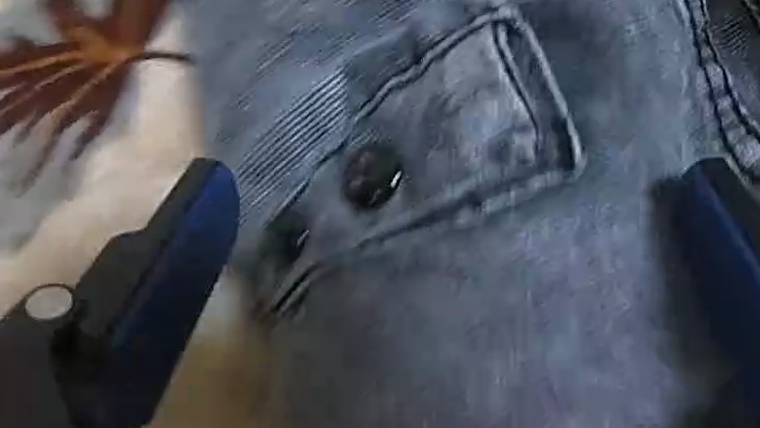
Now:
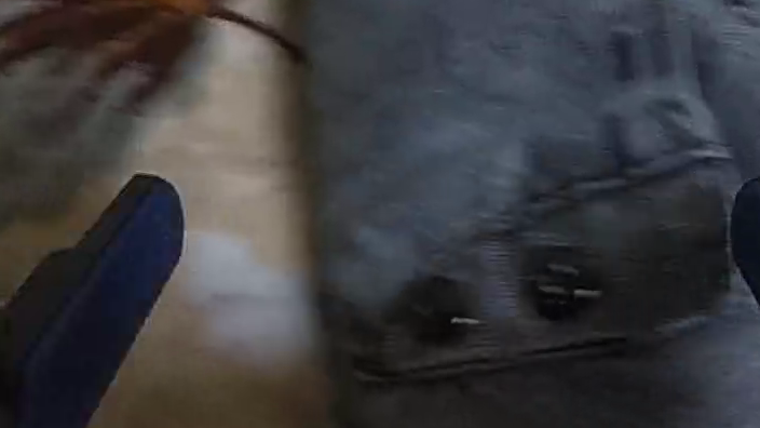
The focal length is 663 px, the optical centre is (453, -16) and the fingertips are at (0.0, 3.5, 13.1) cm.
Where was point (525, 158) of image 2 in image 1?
[346, 79]
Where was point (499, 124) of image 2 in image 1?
[326, 58]
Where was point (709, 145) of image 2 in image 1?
[498, 9]
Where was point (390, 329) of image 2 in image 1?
[261, 268]
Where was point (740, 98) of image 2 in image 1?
out of view
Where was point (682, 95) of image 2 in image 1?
out of view
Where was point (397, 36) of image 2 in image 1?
[230, 13]
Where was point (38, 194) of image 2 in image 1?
[15, 233]
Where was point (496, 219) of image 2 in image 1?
[333, 141]
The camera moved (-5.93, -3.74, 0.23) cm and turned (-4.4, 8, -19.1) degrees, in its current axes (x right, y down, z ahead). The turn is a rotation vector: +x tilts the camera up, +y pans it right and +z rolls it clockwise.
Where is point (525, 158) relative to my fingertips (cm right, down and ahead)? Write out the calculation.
Same point in image 1: (346, 79)
Lens distortion: small
Without the rotation = (346, 79) rotated by (4.4, -8, 19.1) degrees = (233, -26)
Disparity in x = 233 - 525 = -292 px
Pixels from centre = 233 - 453 = -220 px
Depth = (focal length · move right - pixels from centre · move ahead) / disparity = (663 · (-5.93) - (-220) · 0.23) / (-292) = (-3931.59 - (-50.6)) / (-292) = -3880.99 / (-292) = 13.3 cm
Right of the camera = (x - centre x) · depth / focal length = (525 - 453) · 13.3 / 663 = 1.4 cm
Down from the camera = (y - centre y) · depth / focal length = (158 - (-16)) · 13.3 / 663 = 3.5 cm
Offset = (right, down, depth) - fingertips = (1.4, 3.5, 13.3) - (0.0, 3.5, 13.1) = (1.4, 0.0, 0.2) cm
Between the fingers? yes
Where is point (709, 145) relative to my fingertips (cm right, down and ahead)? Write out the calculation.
Same point in image 1: (498, 9)
Lens distortion: noticeable, but triangulation still works here
Without the rotation = (498, 9) rotated by (4.4, -8, 19.1) degrees = (405, -43)
Disparity in x = 405 - 709 = -304 px
Pixels from centre = 405 - 453 = -48 px
Depth = (focal length · move right - pixels from centre · move ahead) / disparity = (663 · (-5.93) - (-48) · 0.23) / (-304) = (-3931.59 - (-11.04)) / (-304) = -3920.55 / (-304) = 12.9 cm
Right of the camera ≈ 5.4 cm
Down from the camera ≈ 3.4 cm
Offset = (right, down, depth) - fingertips = (5.4, 3.4, 12.9) - (0.0, 3.5, 13.1) = (5.4, -0.1, -0.2) cm
Between the fingers? no
